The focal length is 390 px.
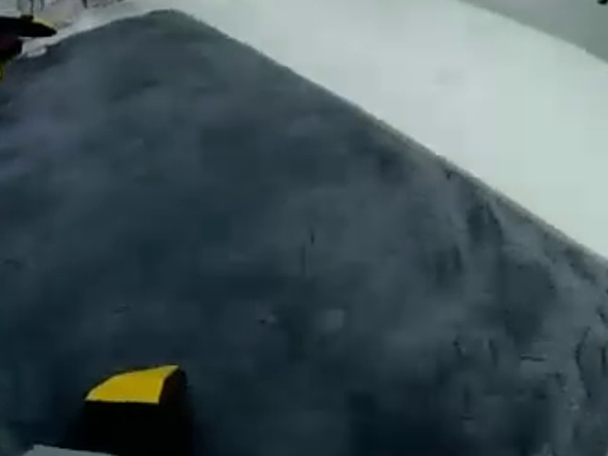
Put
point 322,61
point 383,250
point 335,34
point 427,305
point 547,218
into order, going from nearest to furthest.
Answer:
point 427,305
point 383,250
point 547,218
point 322,61
point 335,34

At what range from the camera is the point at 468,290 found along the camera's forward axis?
6.80 inches

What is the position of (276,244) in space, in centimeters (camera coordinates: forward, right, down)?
(19.6, -1.4, 0.8)

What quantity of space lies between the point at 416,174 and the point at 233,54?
26.2 centimetres

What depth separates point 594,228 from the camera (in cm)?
21.2

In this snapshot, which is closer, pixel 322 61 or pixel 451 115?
pixel 451 115

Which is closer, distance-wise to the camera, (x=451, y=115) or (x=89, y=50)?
(x=451, y=115)

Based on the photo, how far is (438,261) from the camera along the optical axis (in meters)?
0.19

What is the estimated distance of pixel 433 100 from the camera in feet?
1.11

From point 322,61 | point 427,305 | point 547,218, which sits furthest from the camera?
point 322,61

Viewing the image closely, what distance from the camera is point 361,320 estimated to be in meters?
0.16

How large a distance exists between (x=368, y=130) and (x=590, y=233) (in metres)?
0.18

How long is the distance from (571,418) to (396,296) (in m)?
0.10

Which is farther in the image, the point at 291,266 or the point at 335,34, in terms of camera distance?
the point at 335,34

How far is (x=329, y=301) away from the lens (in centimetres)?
17.0

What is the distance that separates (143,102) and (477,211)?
27.9 cm

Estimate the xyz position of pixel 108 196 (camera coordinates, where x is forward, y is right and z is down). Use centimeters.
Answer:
(21.9, -12.2, -1.7)

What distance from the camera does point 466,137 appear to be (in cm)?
29.1

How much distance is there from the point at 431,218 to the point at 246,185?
109mm

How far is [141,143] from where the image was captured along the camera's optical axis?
0.26 meters

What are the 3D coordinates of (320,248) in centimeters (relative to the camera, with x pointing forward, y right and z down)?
(19.4, 0.8, 1.0)

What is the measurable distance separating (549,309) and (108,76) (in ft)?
1.40

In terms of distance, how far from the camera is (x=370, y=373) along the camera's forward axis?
0.14 m
